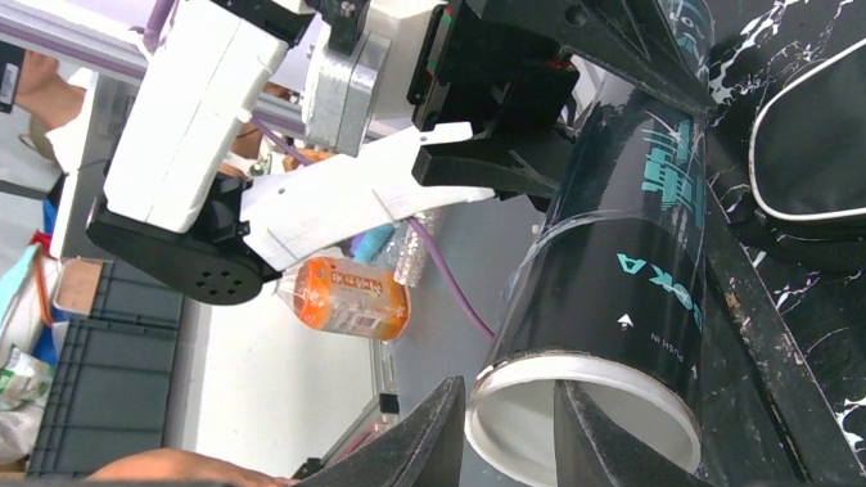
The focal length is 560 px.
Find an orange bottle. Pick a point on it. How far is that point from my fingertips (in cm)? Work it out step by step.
Where the fingertips would meet: pixel (508, 388), depth ≈ 14.9 cm
Orange bottle: pixel (344, 296), depth ≈ 75.2 cm
Ahead = object depth - fingertip depth = 75.2 - 14.9 = 60.3 cm
Right of the fingertips ≈ -22.8 cm
Down from the fingertips ≈ -4.4 cm
Straight-line distance = √(ahead² + right² + down²) = √(60.3² + (-22.8)² + (-4.4)²) = 64.6 cm
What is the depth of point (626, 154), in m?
0.209
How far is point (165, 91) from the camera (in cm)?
31.8
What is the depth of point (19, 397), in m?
1.845
